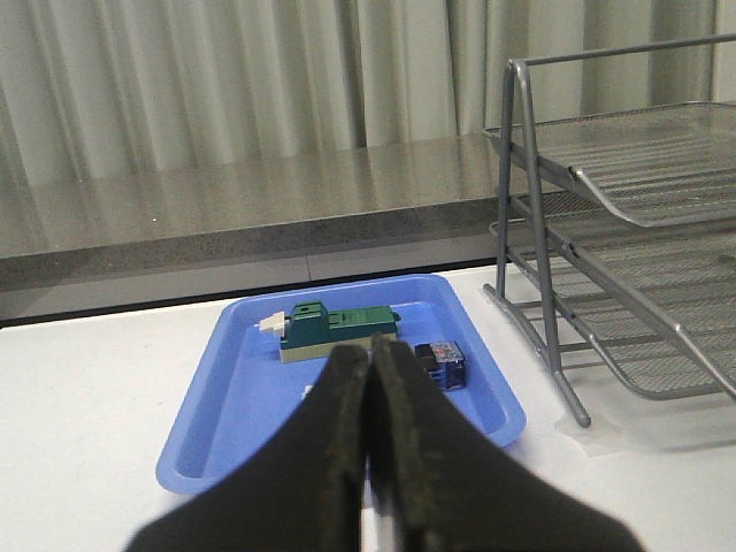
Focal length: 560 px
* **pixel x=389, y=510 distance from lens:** 83 mm
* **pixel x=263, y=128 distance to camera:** 1196 mm
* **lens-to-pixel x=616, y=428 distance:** 424 mm
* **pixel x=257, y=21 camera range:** 1119 mm
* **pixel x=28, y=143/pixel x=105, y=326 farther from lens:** pixel x=28, y=143
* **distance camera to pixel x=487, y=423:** 433 mm
